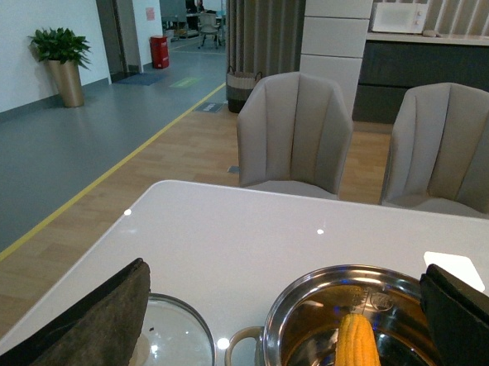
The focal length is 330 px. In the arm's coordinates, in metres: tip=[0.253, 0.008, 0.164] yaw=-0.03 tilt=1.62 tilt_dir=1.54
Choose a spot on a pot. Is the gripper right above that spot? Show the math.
Pot: at (275, 331)
Spot straight below the gripper: below the picture
Gap right in the picture ≈ 0.021 m
Gap up in the picture ≈ 0.158 m
Picture right, in the arm's axes = (cos(yaw), sin(yaw)) = (cos(-0.03), sin(-0.03)) = (1.000, -0.030)
Picture up, in the arm's axes = (-sin(yaw), cos(yaw)) = (0.030, 1.000)
Move = gap right × picture right + gap up × picture up = 0.021 × (1.000, -0.030) + 0.158 × (0.030, 1.000) = (0.026, 0.157) m
Goal = tip + move = (0.253, 0.008) + (0.026, 0.157) = (0.279, 0.165) m
Length of the move = √(0.026² + 0.157²) = 0.159 m
Lined up (within 0.02 m)? 0.159 ≥ 0.02, so no
